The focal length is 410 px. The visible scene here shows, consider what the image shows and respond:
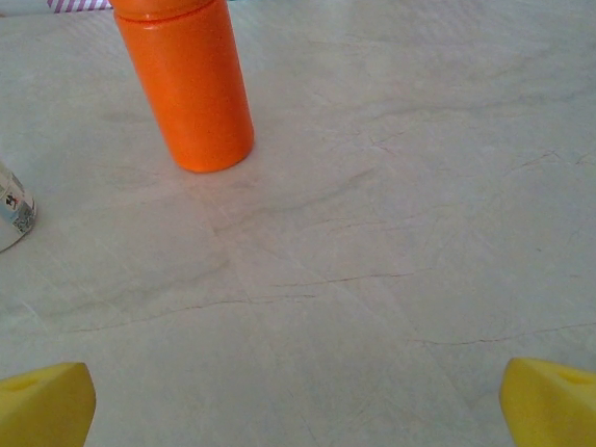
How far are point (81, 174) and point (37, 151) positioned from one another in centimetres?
4.7

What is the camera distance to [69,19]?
40.1 cm

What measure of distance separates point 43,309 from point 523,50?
34.9 centimetres

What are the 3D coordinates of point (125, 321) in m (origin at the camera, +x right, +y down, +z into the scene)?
(-0.078, 0.044, 0.182)

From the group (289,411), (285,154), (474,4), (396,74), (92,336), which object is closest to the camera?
(289,411)

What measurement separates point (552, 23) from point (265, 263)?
0.303 m

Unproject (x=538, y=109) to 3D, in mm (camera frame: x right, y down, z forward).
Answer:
(149, -71, 257)

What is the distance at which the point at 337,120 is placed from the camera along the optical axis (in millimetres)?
264

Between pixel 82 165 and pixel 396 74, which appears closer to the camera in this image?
pixel 82 165

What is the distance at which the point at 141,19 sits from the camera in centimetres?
17.3

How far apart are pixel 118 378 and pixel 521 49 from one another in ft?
1.099

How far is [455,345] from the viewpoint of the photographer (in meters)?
0.165

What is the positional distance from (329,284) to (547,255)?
0.101 m

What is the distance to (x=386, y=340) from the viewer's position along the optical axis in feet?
0.551

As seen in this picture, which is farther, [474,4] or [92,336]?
[474,4]

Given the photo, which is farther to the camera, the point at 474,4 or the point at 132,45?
the point at 474,4

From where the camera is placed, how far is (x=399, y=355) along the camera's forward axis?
0.164 meters

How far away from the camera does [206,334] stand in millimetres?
175

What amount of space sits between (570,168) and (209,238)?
19.6 cm

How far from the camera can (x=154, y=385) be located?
6.40 inches

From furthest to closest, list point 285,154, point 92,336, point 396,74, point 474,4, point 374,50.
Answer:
point 474,4 > point 374,50 > point 396,74 > point 285,154 > point 92,336

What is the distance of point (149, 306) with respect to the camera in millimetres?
186

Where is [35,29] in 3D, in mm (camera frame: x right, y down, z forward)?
(-256, -189, 392)
